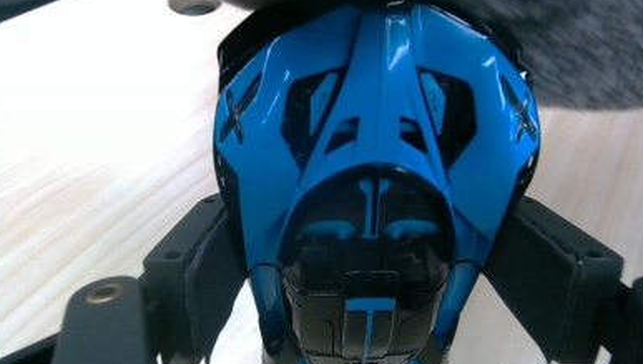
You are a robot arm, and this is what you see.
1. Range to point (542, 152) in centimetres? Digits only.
27
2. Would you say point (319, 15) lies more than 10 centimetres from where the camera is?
No
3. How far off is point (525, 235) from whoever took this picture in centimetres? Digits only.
7
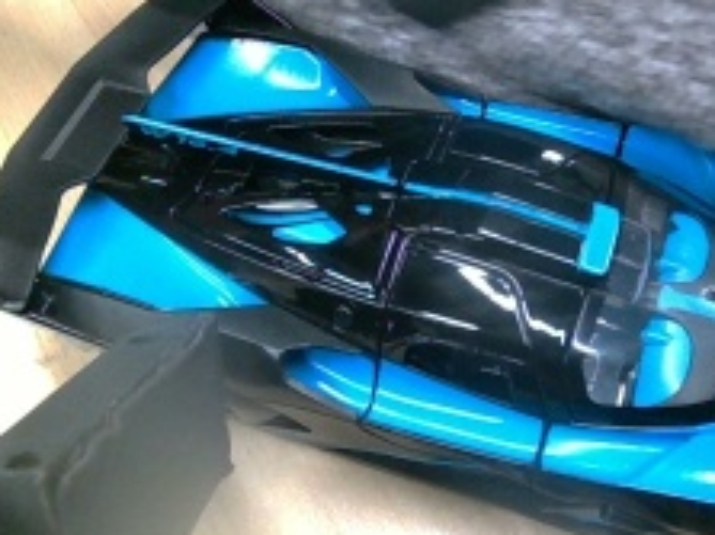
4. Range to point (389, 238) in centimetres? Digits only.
10
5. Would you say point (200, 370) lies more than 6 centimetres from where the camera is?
Yes
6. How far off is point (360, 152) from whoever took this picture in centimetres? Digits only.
11
